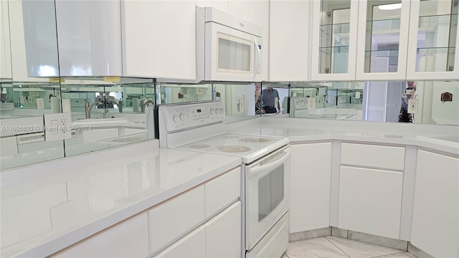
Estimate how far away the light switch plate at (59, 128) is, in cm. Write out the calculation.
Endpoints: (57, 113), (57, 140)
True size ≈ 11.7 cm
Size in the image = 140 - 113 = 27 px
Focal length ≈ 310 px
Depth = focal length * true size / size in the image = 310 * 11.7 / 27 = 134.3 cm
